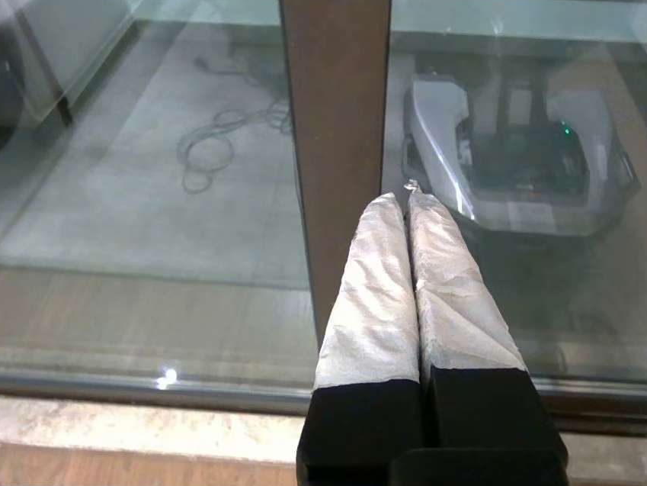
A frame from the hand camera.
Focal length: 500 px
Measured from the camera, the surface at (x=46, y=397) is 78 centimetres away.
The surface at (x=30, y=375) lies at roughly 79 centimetres from the camera.
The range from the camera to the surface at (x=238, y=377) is 76 centimetres.
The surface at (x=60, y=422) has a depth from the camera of 76 centimetres.
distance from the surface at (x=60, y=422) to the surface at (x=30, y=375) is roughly 9 centimetres
